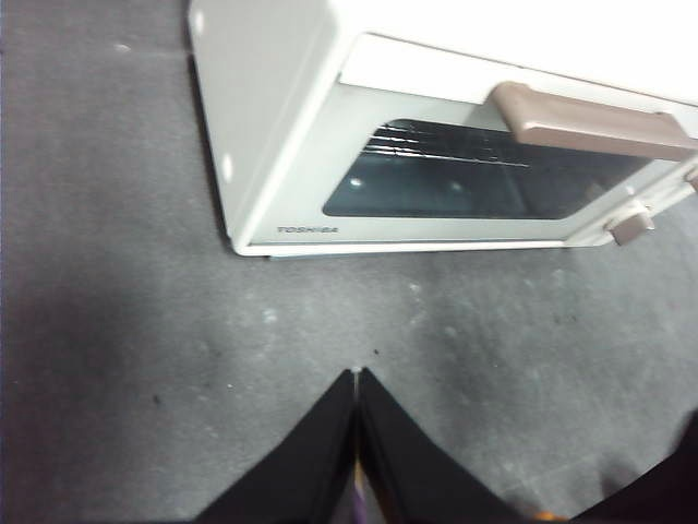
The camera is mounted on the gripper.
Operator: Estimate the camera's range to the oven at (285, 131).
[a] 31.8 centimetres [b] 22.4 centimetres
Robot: b
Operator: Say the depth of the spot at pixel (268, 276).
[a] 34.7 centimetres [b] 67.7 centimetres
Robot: a
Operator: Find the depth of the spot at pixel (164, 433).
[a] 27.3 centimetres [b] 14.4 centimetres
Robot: a
